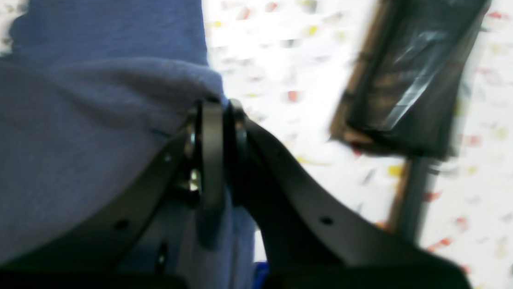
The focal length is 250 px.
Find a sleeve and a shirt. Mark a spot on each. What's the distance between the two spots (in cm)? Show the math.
Sleeve: pixel (119, 11), depth: about 20.1 cm
Shirt: pixel (41, 132), depth: about 18.6 cm
Offset across the image: about 10.8 cm
Depth offset = 20.1 - 18.6 = 1.5 cm
Distance = sqrt(offset across the image^2 + depth offset^2) = sqrt(10.8^2 + 1.5^2) = 10.9 cm
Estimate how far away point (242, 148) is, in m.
0.089
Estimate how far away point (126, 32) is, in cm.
19.7
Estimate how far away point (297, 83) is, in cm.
21.8
